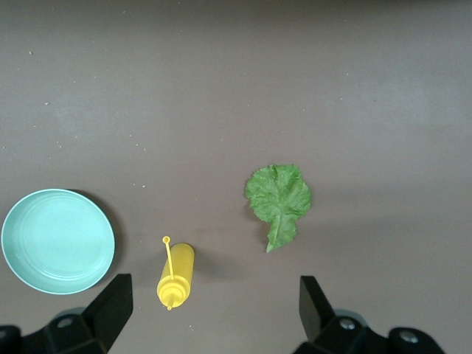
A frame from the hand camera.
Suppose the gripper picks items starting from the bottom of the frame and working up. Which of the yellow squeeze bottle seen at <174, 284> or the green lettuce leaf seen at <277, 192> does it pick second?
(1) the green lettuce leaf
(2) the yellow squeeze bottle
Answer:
1
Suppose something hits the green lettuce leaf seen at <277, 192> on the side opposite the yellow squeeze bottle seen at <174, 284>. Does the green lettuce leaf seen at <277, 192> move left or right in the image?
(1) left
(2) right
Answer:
1
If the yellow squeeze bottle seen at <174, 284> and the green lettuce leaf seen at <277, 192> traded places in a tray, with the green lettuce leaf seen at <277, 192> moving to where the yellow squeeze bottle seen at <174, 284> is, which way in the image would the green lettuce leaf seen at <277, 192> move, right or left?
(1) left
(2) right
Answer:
1
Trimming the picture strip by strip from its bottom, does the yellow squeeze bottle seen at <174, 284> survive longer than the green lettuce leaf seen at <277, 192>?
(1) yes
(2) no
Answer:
2
